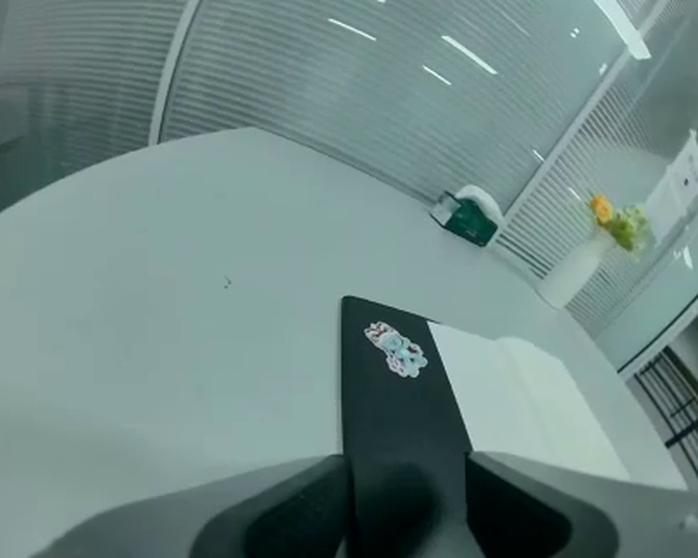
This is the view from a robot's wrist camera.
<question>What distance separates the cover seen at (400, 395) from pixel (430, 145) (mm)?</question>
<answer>719mm</answer>
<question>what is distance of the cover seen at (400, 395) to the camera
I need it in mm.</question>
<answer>135mm</answer>
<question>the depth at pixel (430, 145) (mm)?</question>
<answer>672mm</answer>
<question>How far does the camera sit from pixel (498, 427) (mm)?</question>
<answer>134mm</answer>
